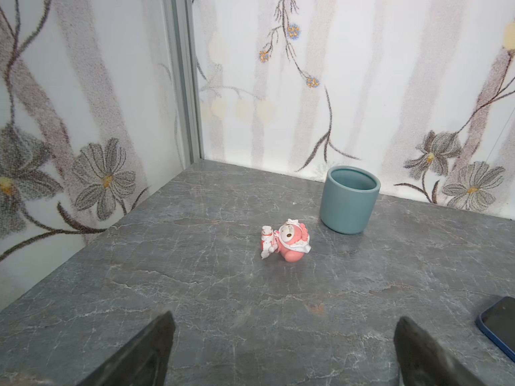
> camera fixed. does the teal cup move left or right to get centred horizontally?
left
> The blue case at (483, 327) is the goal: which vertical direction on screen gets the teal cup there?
down
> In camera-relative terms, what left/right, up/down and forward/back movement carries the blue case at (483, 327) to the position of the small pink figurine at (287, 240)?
20.1 cm to the left, 7.8 cm up, 3.1 cm forward
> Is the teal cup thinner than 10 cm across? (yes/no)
yes
